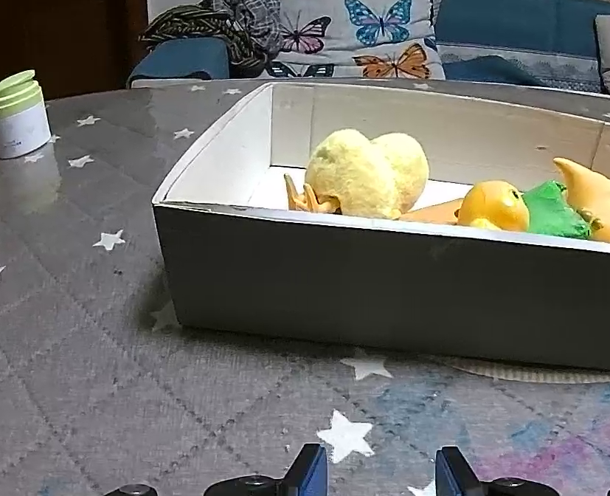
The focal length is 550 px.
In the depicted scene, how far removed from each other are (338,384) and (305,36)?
150.6cm

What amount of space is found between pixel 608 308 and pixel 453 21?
1821mm

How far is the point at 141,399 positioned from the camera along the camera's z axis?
0.234 metres

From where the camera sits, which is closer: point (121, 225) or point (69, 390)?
point (69, 390)

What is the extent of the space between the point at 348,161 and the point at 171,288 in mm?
113

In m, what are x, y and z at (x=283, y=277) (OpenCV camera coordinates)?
(-0.009, 0.013, 0.238)

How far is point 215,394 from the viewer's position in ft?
0.775

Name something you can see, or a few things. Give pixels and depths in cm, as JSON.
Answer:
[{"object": "fluffy yellow plush toy", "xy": [366, 174], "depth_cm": 29.3}, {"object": "grey cardboard box", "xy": [437, 294], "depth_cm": 22.8}]

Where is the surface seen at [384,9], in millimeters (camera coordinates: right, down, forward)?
(220, -735, 1561)

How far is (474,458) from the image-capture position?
200 millimetres

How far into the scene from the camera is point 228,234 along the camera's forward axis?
0.761ft

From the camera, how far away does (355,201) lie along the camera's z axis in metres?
0.294

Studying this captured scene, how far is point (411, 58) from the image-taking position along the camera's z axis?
1578 millimetres

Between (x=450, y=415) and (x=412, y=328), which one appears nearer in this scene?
(x=450, y=415)

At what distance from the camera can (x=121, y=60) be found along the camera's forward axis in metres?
2.144

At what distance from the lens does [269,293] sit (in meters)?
0.246

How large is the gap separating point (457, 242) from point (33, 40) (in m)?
2.443
